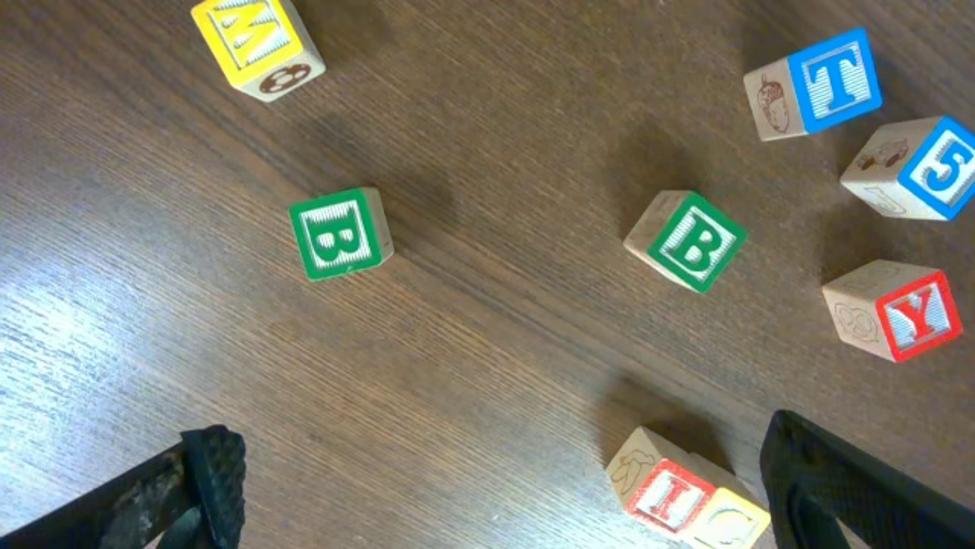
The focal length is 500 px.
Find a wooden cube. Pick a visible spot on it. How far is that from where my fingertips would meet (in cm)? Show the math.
Where the fingertips would meet: at (482, 450), depth ≈ 9.5 cm
Wooden cube: at (891, 304), depth ≈ 19.9 cm
Ahead = object depth − fingertip depth = 19.9 − 9.5 = 10.4 cm
Right of the fingertips ≈ 16.6 cm
Down from the fingertips ≈ -2.2 cm
Total distance = √(ahead² + right² + down²) = √(10.4² + 16.6² + (-2.2)²) = 19.7 cm
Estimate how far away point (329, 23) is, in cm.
20.3
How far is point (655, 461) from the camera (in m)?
0.212
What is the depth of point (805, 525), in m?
0.076
